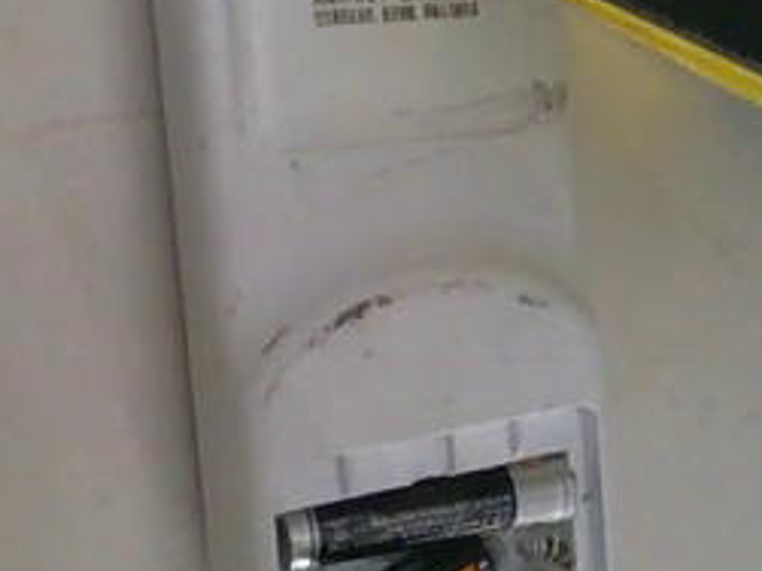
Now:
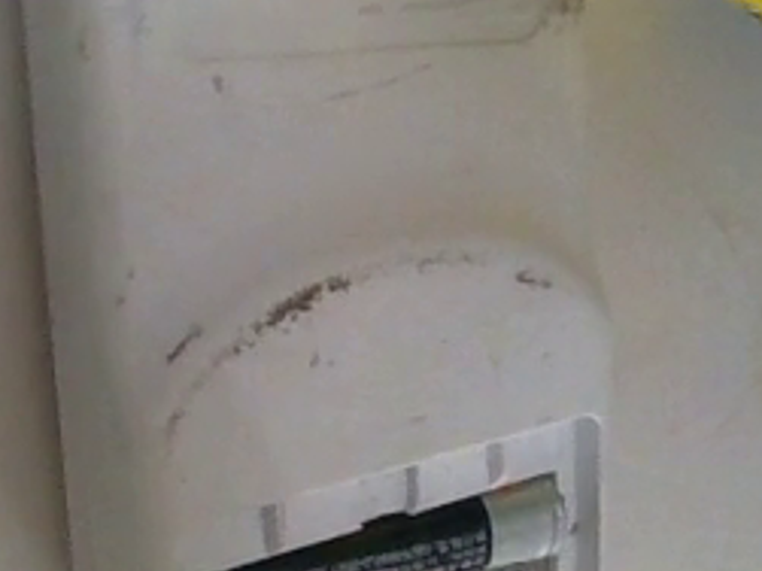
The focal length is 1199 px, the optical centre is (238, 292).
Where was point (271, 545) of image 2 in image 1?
[345, 488]
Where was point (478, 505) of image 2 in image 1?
[504, 474]
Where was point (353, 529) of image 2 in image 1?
[407, 485]
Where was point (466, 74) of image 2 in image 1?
[471, 152]
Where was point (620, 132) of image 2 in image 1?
[623, 184]
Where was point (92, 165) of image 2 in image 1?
[214, 232]
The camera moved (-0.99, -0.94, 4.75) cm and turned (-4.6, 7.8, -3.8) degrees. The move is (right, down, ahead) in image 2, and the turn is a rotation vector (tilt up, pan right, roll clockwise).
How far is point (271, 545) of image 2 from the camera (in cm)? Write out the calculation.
Same point in image 1: (345, 488)
Lens distortion: small
Corrected for the turn = (345, 488) rotated by (4.6, -7.8, 3.8) degrees = (171, 391)
Parallax in y = 391 − 545 = -154 px
Pixels from centre = 391 − 292 = 99 px
Depth = (focal length × move down − pixels from centre × move ahead) / parallax = (1199 × (-0.94) − 99 × 4.75) / (-154) = (-1127.06 − 470.25) / (-154) = -1597.31 / (-154) = 10.4 cm
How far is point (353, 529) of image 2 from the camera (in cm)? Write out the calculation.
Same point in image 1: (407, 485)
Lens distortion: small
Corrected for the turn = (407, 485) rotated by (4.6, -7.8, 3.8) degrees = (232, 391)
Parallax in y = 391 − 529 = -138 px
Pixels from centre = 391 − 292 = 99 px
Depth = (focal length × move down − pixels from centre × move ahead) / parallax = (1199 × (-0.94) − 99 × 4.75) / (-138) = (-1127.06 − 470.25) / (-138) = -1597.31 / (-138) = 11.6 cm
